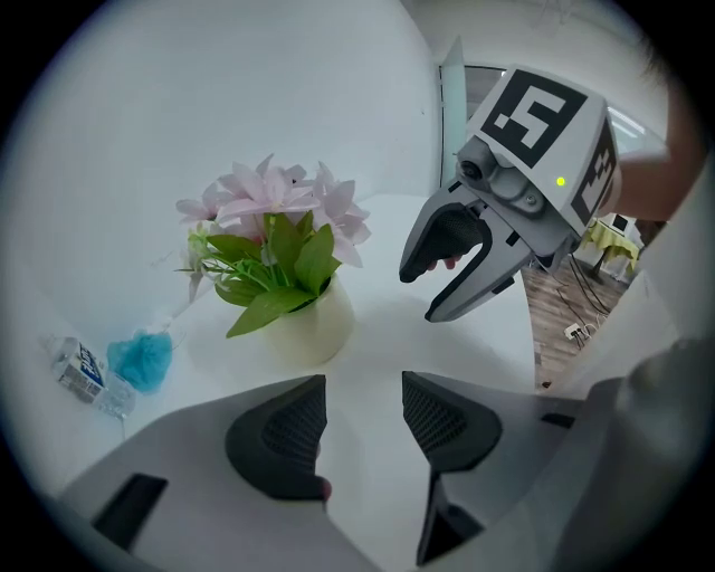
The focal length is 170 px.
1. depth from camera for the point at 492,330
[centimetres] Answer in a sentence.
The photo places the point at 492,330 at a depth of 18.9 cm.
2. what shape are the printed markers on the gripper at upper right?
They're square.
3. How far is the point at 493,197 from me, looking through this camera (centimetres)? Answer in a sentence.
The camera sees the point at 493,197 at a depth of 9.4 cm.
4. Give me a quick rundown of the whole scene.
A wide-angle view from a gripper shows a white table with a potted plant with pink flowers and green leaves. A second gripper with black-and-white square markers reaches in from the right, with a person's arm behind it. A clear bottle and a blue crumpled item sit at the left, and a wood-look floor with cables shows in the background at right.
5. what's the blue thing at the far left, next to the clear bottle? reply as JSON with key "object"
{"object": "crumpled light blue plastic or mesh bundle"}
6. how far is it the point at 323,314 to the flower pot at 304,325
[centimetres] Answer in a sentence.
As the crow flies, the point at 323,314 to the flower pot at 304,325 is 2.1 cm.
